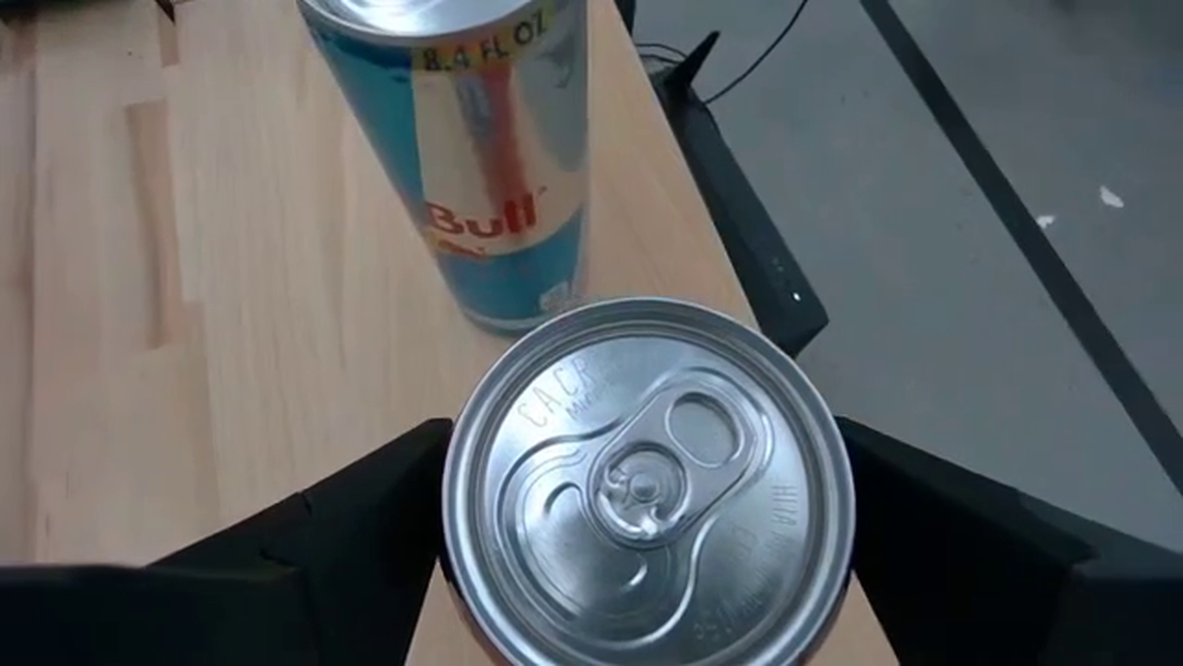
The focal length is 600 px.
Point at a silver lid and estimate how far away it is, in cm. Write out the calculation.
Position in the image: (651, 489)
Opposite edges: (446, 481), (851, 481)
Span in pixels = 851 - 446 = 405 px
True span ≈ 5.6 cm
Depth = focal length · true span / span in pixels = 600 · 5.6 / 405 = 8.3 cm
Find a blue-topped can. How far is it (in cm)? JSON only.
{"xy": [463, 71], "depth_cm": 10.1}
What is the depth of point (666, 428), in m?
0.085
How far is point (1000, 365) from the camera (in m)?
1.286
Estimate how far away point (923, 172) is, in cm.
146.0
